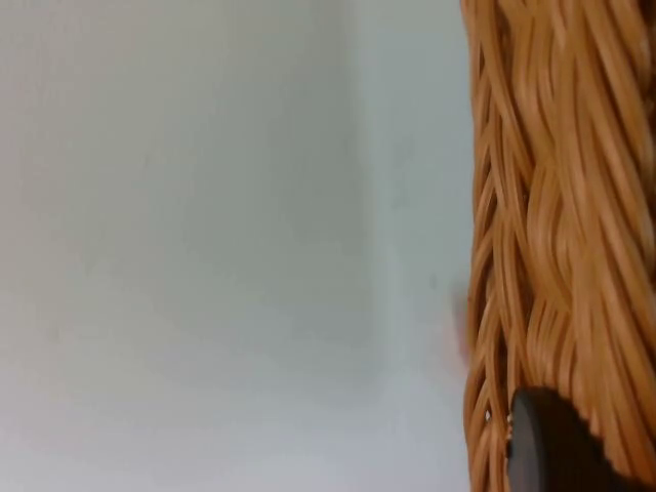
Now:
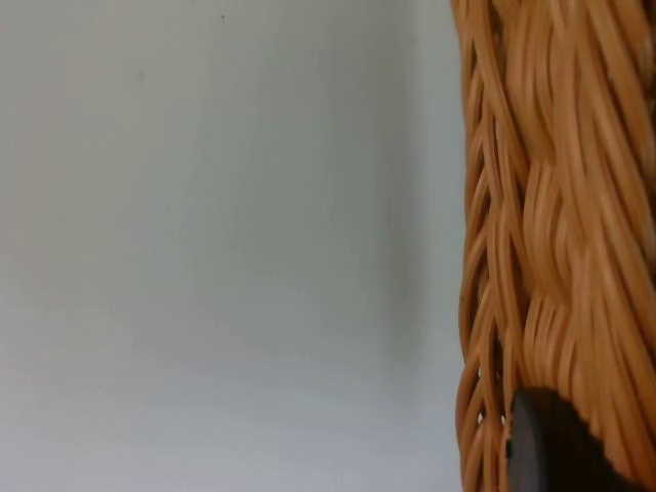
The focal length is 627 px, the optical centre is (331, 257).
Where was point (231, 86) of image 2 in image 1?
[139, 315]
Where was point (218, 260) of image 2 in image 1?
[151, 469]
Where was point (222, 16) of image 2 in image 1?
[122, 258]
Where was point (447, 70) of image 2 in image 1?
[344, 239]
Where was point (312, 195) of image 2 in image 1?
[231, 387]
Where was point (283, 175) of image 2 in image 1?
[200, 378]
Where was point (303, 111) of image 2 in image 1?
[211, 316]
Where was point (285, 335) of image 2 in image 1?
out of view
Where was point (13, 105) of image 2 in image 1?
out of view
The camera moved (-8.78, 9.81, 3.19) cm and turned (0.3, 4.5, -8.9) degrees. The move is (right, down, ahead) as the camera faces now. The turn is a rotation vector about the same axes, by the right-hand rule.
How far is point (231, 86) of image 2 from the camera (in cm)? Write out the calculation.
In image 1: (139, 315)
Lens distortion: small
With the camera's turn undone = (139, 315) rotated by (-0.3, -4.5, 8.9) degrees = (77, 285)
Disparity in y = 285 - 86 = 199 px
Pixels from centre = 285 - 257 = 28 px
Depth = (focal length × move down - pixels from centre × move ahead) / disparity = (627 × 9.81 - 28 × 3.19) / 199 = (6150.87 - 89.32) / 199 = 6061.55 / 199 = 30.5 cm
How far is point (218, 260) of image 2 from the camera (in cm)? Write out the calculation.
In image 1: (151, 469)
Lens distortion: small
With the camera's turn undone = (151, 469) rotated by (-0.3, -4.5, 8.9) degrees = (64, 443)
Disparity in y = 443 - 260 = 183 px
Pixels from centre = 443 - 257 = 186 px
Depth = (focal length × move down - pixels from centre × move ahead) / disparity = (627 × 9.81 - 186 × 3.19) / 183 = (6150.87 - 593.34) / 183 = 5557.53 / 183 = 30.4 cm
